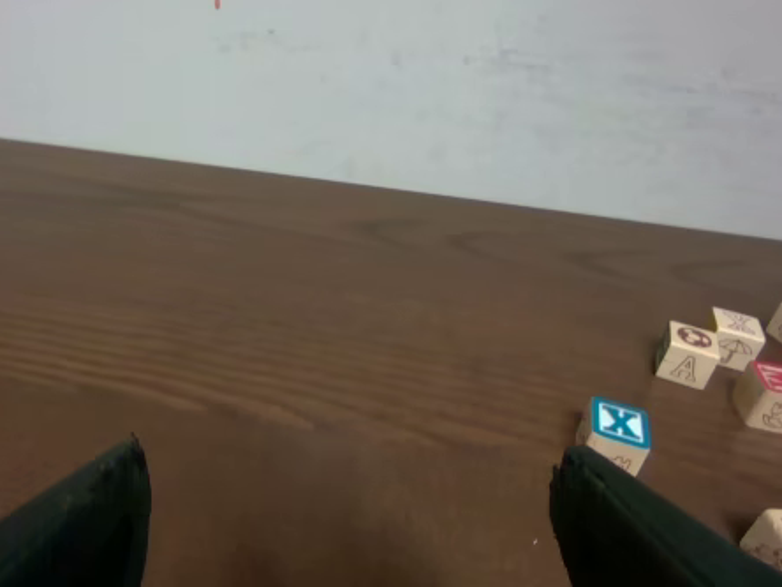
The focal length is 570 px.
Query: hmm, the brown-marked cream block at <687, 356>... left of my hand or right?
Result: Hmm, right.
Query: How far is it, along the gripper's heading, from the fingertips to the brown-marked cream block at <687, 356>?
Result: 9.3 in forward.
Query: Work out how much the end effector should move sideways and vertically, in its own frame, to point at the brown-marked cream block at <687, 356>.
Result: Move the gripper 8.6 in right and 5.5 in down.
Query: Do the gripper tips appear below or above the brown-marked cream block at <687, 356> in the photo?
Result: The gripper tips appear below the brown-marked cream block at <687, 356> in the photo.
